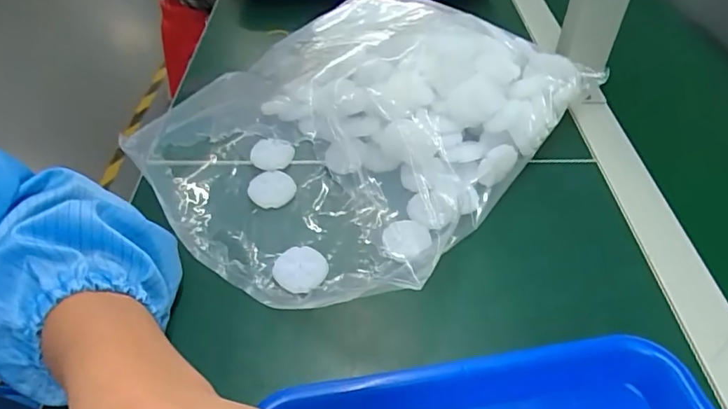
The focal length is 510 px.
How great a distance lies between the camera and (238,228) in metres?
0.390

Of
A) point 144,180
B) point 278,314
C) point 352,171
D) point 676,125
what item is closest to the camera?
point 278,314

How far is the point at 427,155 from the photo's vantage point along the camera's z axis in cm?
41.6

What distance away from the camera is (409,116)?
422 mm

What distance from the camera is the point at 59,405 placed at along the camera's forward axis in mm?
282

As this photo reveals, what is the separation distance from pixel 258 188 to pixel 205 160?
2.44 inches

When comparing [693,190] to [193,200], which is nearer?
[193,200]

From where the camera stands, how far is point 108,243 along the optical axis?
0.956 ft

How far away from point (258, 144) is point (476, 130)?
0.616 ft

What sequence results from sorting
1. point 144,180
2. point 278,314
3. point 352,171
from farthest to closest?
point 352,171
point 144,180
point 278,314

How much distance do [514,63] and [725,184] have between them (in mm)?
321

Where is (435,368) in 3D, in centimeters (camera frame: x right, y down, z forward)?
(3.9, 8.9, 27.6)

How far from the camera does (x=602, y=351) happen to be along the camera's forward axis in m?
0.285

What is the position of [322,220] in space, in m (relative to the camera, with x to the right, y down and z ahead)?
(-0.032, 0.012, 0.399)

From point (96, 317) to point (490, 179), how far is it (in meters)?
0.289

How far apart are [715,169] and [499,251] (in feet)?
1.120

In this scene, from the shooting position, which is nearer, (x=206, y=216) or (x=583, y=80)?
(x=206, y=216)

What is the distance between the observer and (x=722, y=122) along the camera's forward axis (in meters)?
0.539

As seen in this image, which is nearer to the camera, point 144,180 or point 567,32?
point 144,180

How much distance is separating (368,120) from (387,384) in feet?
0.844

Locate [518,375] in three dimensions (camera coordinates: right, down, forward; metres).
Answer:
(0.086, 0.095, 0.281)

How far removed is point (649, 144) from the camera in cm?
53.4

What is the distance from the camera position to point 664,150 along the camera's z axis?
0.539m
